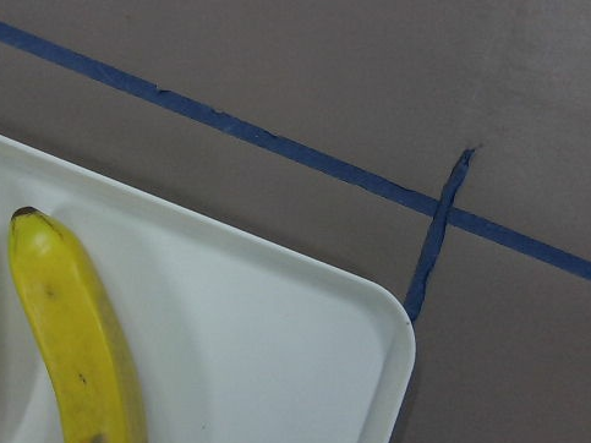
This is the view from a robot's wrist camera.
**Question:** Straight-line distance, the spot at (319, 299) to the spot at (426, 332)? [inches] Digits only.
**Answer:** 2.3

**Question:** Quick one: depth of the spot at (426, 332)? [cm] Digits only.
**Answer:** 30.3

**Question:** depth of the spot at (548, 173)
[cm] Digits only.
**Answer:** 32.4

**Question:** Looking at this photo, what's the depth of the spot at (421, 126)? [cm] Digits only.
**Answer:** 31.5

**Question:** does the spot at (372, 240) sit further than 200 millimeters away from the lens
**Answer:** Yes.

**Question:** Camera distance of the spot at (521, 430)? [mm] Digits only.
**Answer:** 306

